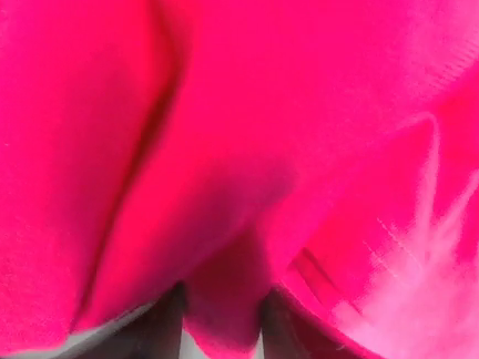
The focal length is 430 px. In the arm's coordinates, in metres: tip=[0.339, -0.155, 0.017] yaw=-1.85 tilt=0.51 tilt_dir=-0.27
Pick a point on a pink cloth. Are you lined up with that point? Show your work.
Pink cloth: pixel (87, 135)
Where the gripper would land: (220, 285)
Gap right in the image ≈ -0.031 m
Gap up in the image ≈ 0.056 m
Image right, in the arm's axes = (cos(yaw), sin(yaw)) = (cos(-1.85), sin(-1.85)) = (-0.276, -0.961)
Image up, in the arm's axes = (-sin(yaw), cos(yaw)) = (0.961, -0.276)
Move = gap right × image right + gap up × image up = -0.031 × (-0.276, -0.961) + 0.056 × (0.961, -0.276) = (0.062, 0.014) m
Goal = tip + move = (0.339, -0.155) + (0.062, 0.014) = (0.401, -0.141) m
Distance to move = √(0.062² + 0.014²) = 0.064 m
Lined up (within 0.02 m)? 0.064 ≥ 0.02, so no
